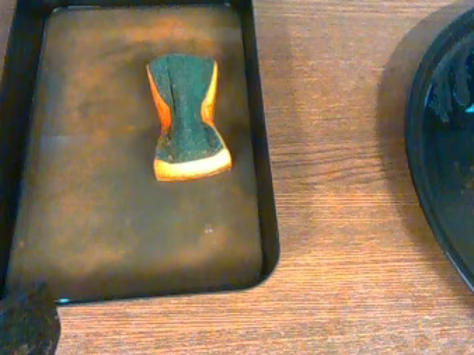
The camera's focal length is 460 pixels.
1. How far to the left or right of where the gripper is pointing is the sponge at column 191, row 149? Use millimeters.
Should be 65 millimeters left.
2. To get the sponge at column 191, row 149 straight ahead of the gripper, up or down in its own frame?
Go down.
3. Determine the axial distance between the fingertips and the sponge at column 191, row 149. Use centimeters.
21.4 centimeters forward.
